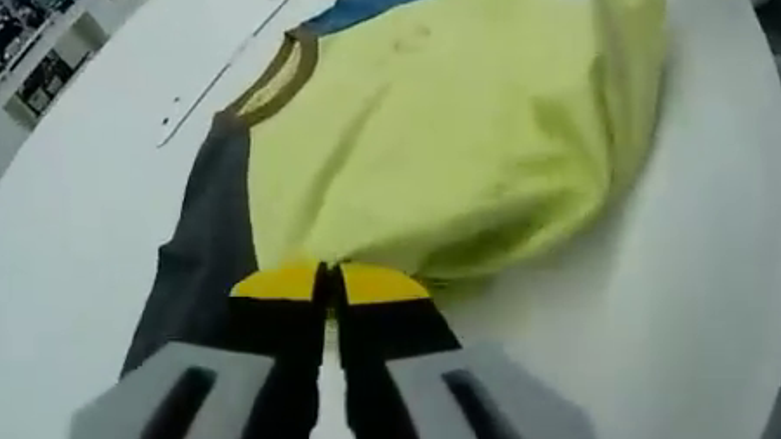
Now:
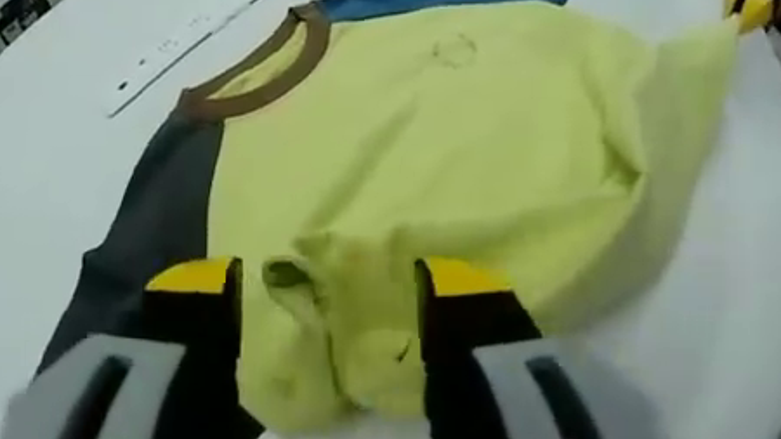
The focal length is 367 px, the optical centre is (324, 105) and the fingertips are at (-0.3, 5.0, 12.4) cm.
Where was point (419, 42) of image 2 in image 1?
[385, 39]
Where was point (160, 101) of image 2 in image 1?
[198, 126]
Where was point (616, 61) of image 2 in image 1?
[553, 21]
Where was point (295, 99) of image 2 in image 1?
[299, 103]
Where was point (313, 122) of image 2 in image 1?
[313, 117]
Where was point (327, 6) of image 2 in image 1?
[313, 24]
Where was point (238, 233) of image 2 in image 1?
[271, 217]
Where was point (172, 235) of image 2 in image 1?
[225, 224]
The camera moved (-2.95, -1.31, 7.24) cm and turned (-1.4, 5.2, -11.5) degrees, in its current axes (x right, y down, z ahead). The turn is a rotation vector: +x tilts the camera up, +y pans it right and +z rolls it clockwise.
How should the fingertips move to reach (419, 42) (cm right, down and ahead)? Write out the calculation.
Same point in image 1: (385, 39)
Lens distortion: small
With the camera's turn undone = (385, 39) rotated by (1.4, -5.2, 11.5) degrees = (364, 41)
Parallax in x = 364 − 419 = -55 px
Pixels from centre = 364 − 324 = 40 px
Depth = (focal length × move right − pixels from centre × move ahead) / parallax = (367 × (-2.95) − 40 × 7.24) / (-55) = (-1082.65 − 289.6) / (-55) = -1372.25 / (-55) = 24.9 cm
Right of the camera ≈ 6.6 cm
Down from the camera ≈ -4.4 cm
From the fingertips = (right, down, depth) − fingertips = (6.6, -4.4, 24.9) − (-0.3, 5.0, 12.4) = (6.9, -9.4, 12.5) cm
If I closed now, would that point be between the fingertips? no
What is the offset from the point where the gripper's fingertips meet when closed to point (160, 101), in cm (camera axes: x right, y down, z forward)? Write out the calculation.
Same point in image 1: (198, 126)
Lens distortion: small
With the camera's turn undone = (198, 126) rotated by (1.4, -5.2, 11.5) degrees = (159, 88)
Parallax in y = 88 − 101 = -13 px
Pixels from centre = 88 − 105 = -17 px
Depth = (focal length × move down − pixels from centre × move ahead) / parallax = (367 × (-1.31) − (-17) × 7.24) / (-13) = (-480.77 − (-123.08)) / (-13) = -357.69 / (-13) = 27.5 cm
Right of the camera ≈ -13.3 cm
Down from the camera ≈ -0.3 cm
From the fingertips = (right, down, depth) − fingertips = (-13.3, -0.3, 27.5) − (-0.3, 5.0, 12.4) = (-13.0, -5.3, 15.1) cm
If I closed now, would that point be between the fingertips? no
